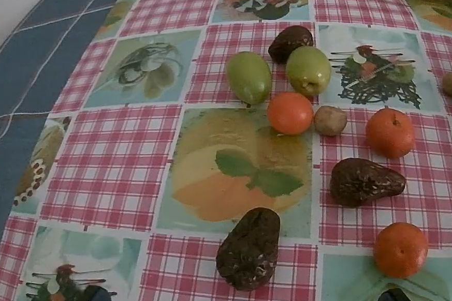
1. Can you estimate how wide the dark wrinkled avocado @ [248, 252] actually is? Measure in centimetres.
3.6cm
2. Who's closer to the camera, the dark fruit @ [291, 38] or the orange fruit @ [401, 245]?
The orange fruit
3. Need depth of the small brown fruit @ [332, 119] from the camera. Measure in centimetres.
23.5cm
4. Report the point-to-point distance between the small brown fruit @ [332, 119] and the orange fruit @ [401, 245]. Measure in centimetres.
11.0cm
